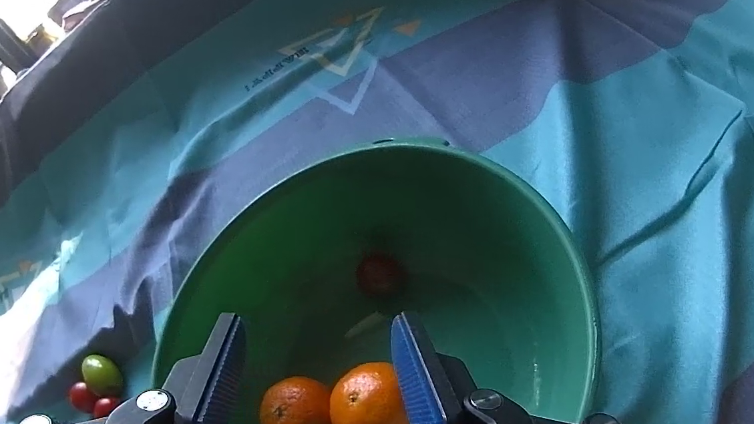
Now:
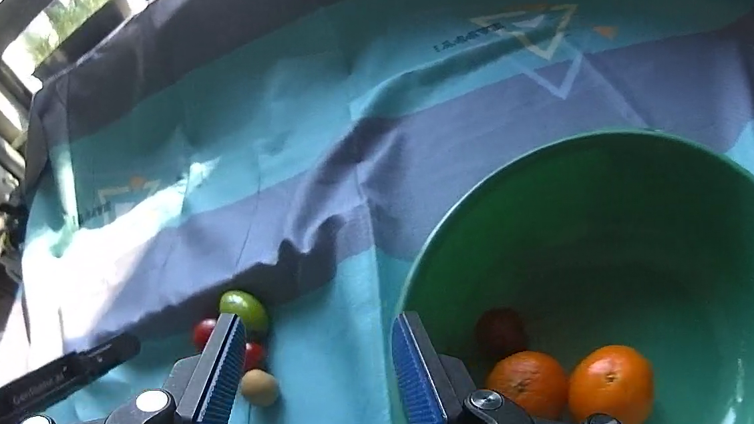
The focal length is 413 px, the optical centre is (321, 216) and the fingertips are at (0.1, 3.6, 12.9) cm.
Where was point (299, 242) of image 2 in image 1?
[126, 306]
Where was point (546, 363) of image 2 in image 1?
[307, 387]
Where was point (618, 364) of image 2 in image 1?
[362, 384]
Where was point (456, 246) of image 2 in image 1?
[215, 288]
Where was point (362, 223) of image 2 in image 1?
[165, 280]
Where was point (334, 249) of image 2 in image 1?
[150, 307]
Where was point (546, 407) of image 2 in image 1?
out of view
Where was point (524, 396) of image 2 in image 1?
[283, 420]
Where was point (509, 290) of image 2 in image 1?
[289, 319]
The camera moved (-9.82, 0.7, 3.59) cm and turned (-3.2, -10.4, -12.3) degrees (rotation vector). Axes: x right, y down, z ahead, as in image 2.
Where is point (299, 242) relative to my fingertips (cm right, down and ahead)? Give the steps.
Match in image 1: (126, 306)
Lens distortion: too large to triangulate
Depth ≈ 30.5 cm
Right of the camera = (x - centre x) * depth / focal length = (299 - 321) * 30.5 / 413 = -1.6 cm
Down from the camera = (y - centre y) * depth / focal length = (242 - 216) * 30.5 / 413 = 1.9 cm
Offset = (right, down, depth) - fingertips = (-1.6, 1.9, 30.5) - (0.1, 3.6, 12.9) = (-1.7, -1.7, 17.6) cm
Would closing now pinch that exact spot? no
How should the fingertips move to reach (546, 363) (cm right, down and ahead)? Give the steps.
Match in image 1: (307, 387)
Lens distortion: too large to triangulate
Depth ≈ 16.8 cm
Right of the camera ≈ 10.8 cm
Down from the camera ≈ 7.1 cm
Offset = (right, down, depth) - fingertips = (10.8, 7.1, 16.8) - (0.1, 3.6, 12.9) = (10.7, 3.5, 3.9) cm
Would closing now pinch that exact spot? no
